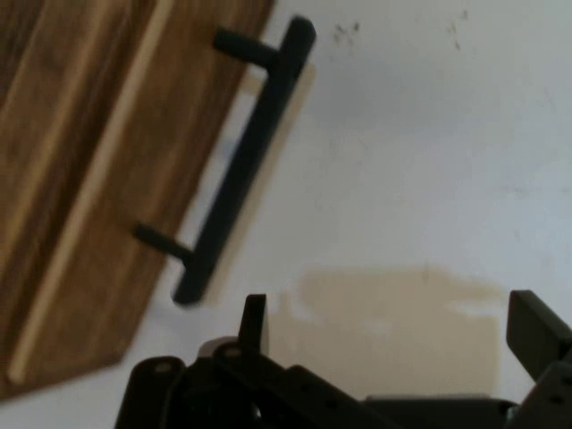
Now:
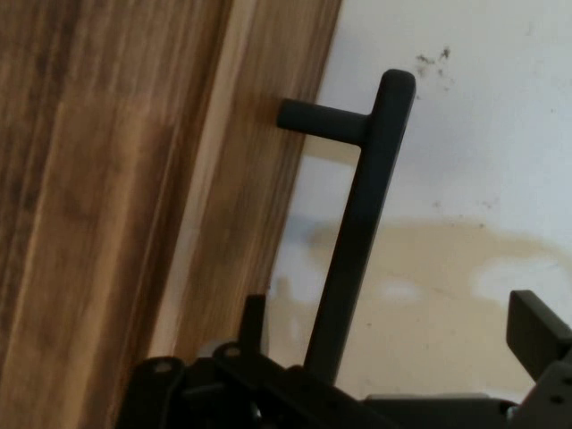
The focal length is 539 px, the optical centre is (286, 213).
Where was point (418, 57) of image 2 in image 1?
[336, 26]
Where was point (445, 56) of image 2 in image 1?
[355, 29]
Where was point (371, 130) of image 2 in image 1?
[278, 60]
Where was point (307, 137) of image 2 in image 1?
[244, 72]
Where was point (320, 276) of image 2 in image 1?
hidden
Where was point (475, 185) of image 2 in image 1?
[360, 129]
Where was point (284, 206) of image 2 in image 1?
[216, 125]
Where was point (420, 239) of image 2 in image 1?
[313, 165]
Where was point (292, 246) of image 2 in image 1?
[218, 159]
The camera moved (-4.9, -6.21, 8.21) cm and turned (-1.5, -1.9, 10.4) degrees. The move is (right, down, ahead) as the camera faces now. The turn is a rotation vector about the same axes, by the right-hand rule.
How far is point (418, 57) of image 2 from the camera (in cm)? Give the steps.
Same point in image 1: (336, 26)
Lens distortion: small
With the camera's turn undone = (336, 26) rotated by (1.5, 1.9, -10.4) degrees = (318, 2)
Parallax in x = 318 − 418 = -100 px
Pixels from centre = 318 − 286 = 32 px
Depth = (focal length × move right − pixels from centre × move ahead) / parallax = (539 × (-4.9) − 32 × 8.21) / (-100) = (-2641.1 − 262.72) / (-100) = -2903.82 / (-100) = 29.0 cm
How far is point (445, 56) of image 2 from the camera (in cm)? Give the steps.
Same point in image 1: (355, 29)
Lens distortion: small
With the camera's turn undone = (355, 29) rotated by (1.5, 1.9, -10.4) degrees = (338, 1)
Parallax in x = 338 − 445 = -107 px
Pixels from centre = 338 − 286 = 52 px
Depth = (focal length × move right − pixels from centre × move ahead) / parallax = (539 × (-4.9) − 52 × 8.21) / (-107) = (-2641.1 − 426.92) / (-107) = -3068.02 / (-107) = 28.7 cm
